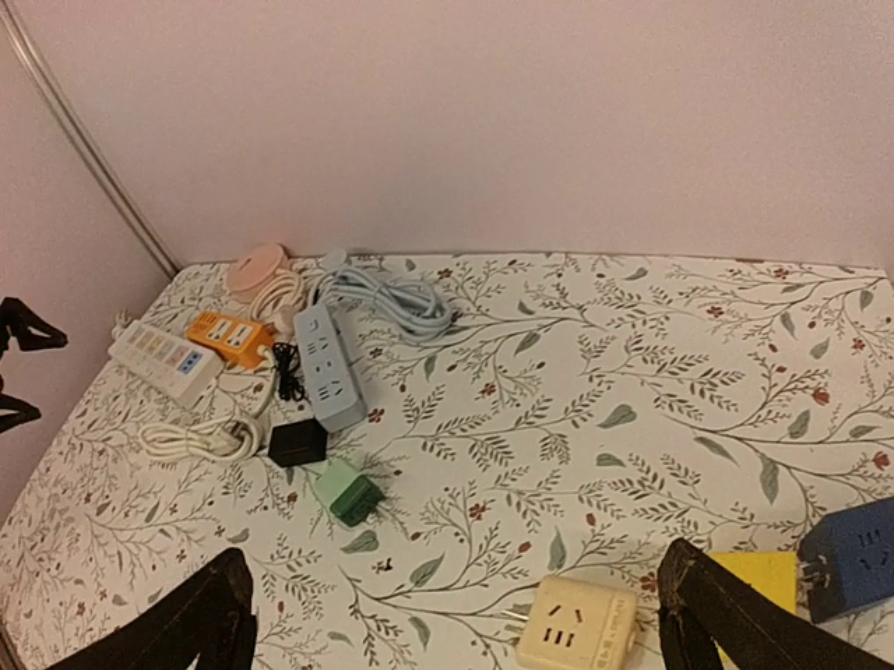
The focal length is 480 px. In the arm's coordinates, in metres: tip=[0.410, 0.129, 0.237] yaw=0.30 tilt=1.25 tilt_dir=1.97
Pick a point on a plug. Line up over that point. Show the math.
Plug: pixel (579, 628)
Going straight down, the gripper lands at: (554, 655)
Offset right in the image ~ 0.014 m
Offset up in the image ~ 0.012 m
Image right, in the arm's axes = (cos(yaw), sin(yaw)) = (cos(0.30), sin(0.30)) = (0.955, 0.296)
Image up, in the arm's axes = (-sin(yaw), cos(yaw)) = (-0.296, 0.955)
Move = offset right * image right + offset up * image up = 0.014 * (0.955, 0.296) + 0.012 * (-0.296, 0.955) = (0.010, 0.016) m
New position = tip + move = (0.410, 0.129) + (0.010, 0.016) = (0.420, 0.145) m
Length of the move = sqrt(0.010**2 + 0.016**2) = 0.019 m
Lined up before the move (within 0.02 m)? 0.019 < 0.02, so yes
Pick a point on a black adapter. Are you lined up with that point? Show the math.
Black adapter: pixel (296, 443)
Going straight down, the gripper lands at: (554, 655)
Offset right in the image ~ -0.210 m
Offset up in the image ~ 0.196 m
Image right, in the arm's axes = (cos(yaw), sin(yaw)) = (cos(0.30), sin(0.30)) = (0.955, 0.296)
Image up, in the arm's axes = (-sin(yaw), cos(yaw)) = (-0.296, 0.955)
Move = offset right * image right + offset up * image up = -0.210 * (0.955, 0.296) + 0.196 * (-0.296, 0.955) = (-0.259, 0.125) m
New position = tip + move = (0.410, 0.129) + (-0.259, 0.125) = (0.151, 0.254) m
Length of the move = sqrt((-0.259)**2 + 0.125**2) = 0.288 m
Lined up (within 0.02 m)? 0.288 >= 0.02, so no
